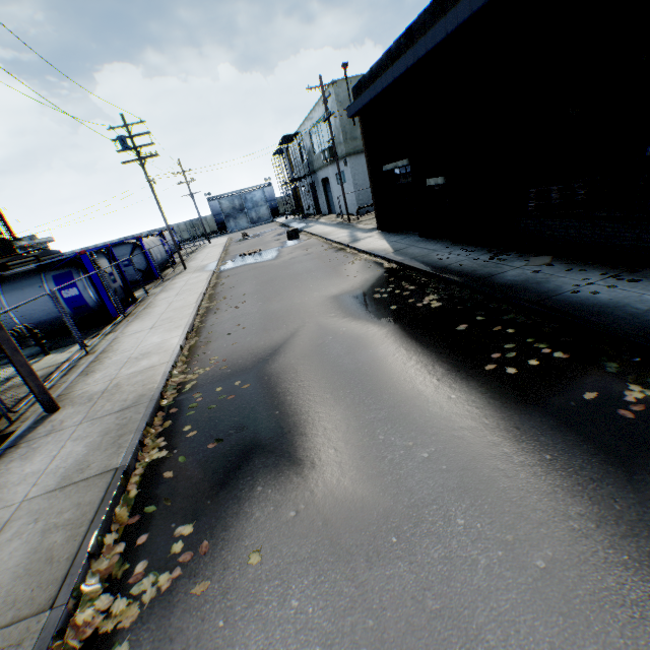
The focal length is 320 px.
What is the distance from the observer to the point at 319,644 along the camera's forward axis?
257 centimetres

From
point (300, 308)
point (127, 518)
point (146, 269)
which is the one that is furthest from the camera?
point (146, 269)

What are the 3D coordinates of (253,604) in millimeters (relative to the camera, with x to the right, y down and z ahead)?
(-648, 2531, 2939)

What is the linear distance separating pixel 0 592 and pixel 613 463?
257 inches

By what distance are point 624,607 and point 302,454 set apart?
3281mm

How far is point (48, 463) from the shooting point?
5391 mm

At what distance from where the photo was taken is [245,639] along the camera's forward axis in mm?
2719

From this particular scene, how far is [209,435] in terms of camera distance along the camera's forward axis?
538cm

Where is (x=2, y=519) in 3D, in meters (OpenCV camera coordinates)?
(-4.40, 2.66, 4.44)

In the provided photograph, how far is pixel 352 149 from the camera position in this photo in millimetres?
26359

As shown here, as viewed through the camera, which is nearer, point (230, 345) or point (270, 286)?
point (230, 345)

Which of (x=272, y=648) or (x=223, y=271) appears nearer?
(x=272, y=648)

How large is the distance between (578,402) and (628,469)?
1.05 metres

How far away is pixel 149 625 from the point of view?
9.81 ft

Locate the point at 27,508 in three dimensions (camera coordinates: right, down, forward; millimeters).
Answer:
(-4131, 2549, 4520)

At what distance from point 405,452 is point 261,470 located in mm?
1932

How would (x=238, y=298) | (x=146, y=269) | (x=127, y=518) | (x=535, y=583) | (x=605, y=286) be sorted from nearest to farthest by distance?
(x=535, y=583) → (x=127, y=518) → (x=605, y=286) → (x=238, y=298) → (x=146, y=269)

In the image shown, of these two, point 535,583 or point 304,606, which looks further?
point 304,606

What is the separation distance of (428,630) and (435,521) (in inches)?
34.8

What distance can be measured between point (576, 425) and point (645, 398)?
977 mm

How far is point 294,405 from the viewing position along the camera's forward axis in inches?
219

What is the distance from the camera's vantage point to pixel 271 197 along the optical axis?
191 feet

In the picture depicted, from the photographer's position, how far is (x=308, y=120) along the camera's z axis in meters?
33.6
